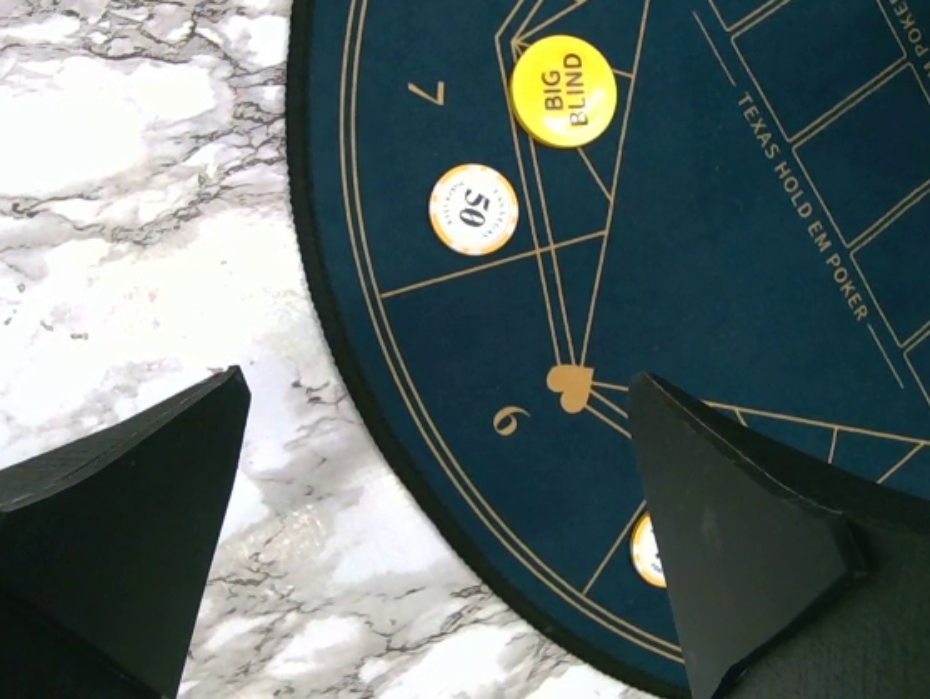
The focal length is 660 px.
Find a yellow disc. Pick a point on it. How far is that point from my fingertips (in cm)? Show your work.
Where the fingertips would meet: at (435, 389), depth ≈ 14.9 cm
Yellow disc: at (565, 94), depth ≈ 29.6 cm
Ahead = object depth - fingertip depth = 29.6 - 14.9 = 14.7 cm
Right of the fingertips ≈ 5.2 cm
Down from the fingertips ≈ -11.5 cm
Total distance = √(ahead² + right² + down²) = √(14.7² + 5.2² + (-11.5)²) = 19.4 cm
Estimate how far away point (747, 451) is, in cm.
9.8
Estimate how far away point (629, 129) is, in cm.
30.7
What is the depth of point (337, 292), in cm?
27.8
